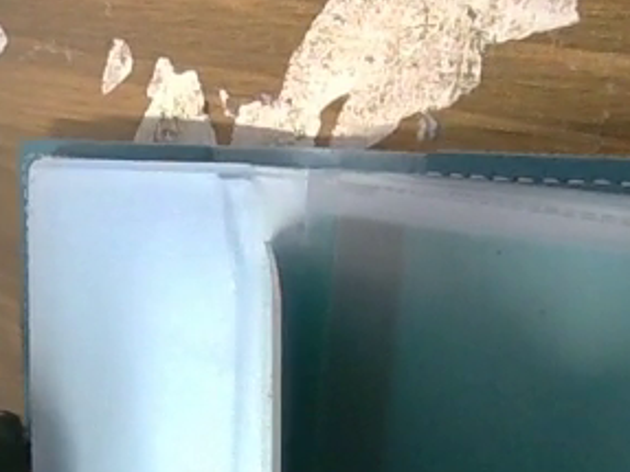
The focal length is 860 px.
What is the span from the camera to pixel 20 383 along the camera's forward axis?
0.19 meters

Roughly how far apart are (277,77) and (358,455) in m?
0.06

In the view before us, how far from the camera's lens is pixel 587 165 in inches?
3.64

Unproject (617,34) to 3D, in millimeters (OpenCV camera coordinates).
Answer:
(33, -22, 96)

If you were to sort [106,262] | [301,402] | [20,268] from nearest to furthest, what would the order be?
[301,402] → [106,262] → [20,268]

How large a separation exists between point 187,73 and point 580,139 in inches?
2.87

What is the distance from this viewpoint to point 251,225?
12.2 centimetres

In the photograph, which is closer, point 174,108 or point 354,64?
point 354,64

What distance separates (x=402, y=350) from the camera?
100 millimetres

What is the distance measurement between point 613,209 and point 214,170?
0.06 m

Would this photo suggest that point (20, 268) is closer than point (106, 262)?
No

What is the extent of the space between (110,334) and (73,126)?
49 mm

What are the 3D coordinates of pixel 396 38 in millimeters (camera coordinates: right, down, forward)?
(11, -26, 117)

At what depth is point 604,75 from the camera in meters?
0.10

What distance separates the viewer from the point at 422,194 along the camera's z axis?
3.98 inches

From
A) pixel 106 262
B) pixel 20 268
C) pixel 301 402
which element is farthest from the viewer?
pixel 20 268

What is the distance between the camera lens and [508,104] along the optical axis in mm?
105

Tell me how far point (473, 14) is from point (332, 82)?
0.079 feet

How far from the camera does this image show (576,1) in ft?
0.33

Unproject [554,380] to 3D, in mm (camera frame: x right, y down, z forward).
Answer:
(24, 14, 86)

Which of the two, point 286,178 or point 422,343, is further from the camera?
point 286,178

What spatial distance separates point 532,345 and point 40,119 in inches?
5.12

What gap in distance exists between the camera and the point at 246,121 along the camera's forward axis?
0.14 m
